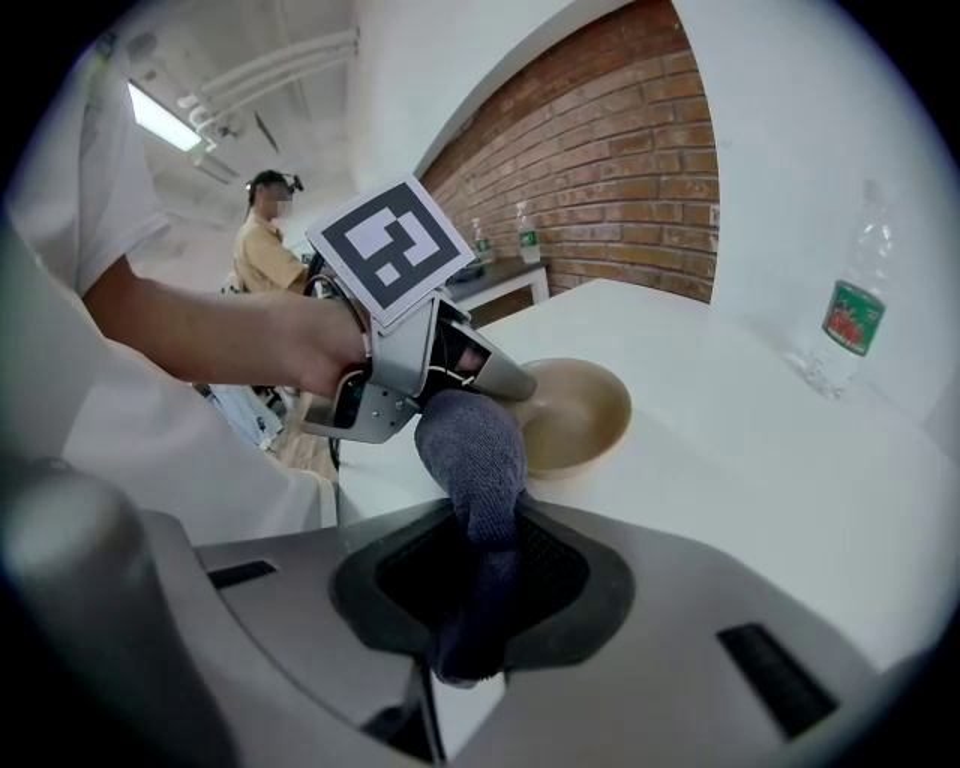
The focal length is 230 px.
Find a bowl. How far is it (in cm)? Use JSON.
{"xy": [578, 411], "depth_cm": 19.9}
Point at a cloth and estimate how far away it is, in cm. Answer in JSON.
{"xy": [468, 441], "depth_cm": 10.0}
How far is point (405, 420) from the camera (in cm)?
15.0
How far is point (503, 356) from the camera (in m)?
0.162
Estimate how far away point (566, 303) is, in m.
0.410
